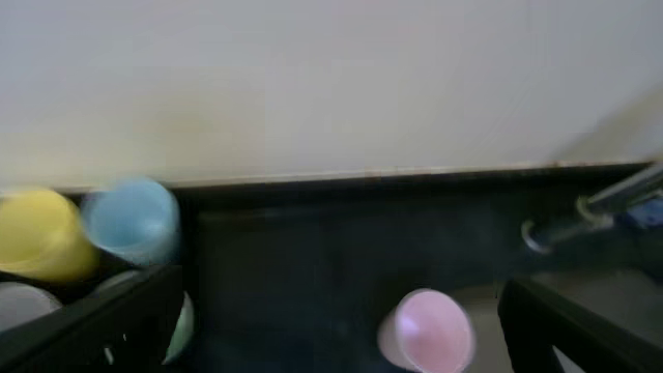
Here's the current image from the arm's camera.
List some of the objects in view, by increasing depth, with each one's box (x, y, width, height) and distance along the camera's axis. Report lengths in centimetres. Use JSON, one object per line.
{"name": "yellow cup", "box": [0, 190, 98, 93], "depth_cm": 29.3}
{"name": "blue cup", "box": [81, 178, 98, 88], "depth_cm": 32.8}
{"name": "metal faucet", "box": [521, 163, 142, 91], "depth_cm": 42.8}

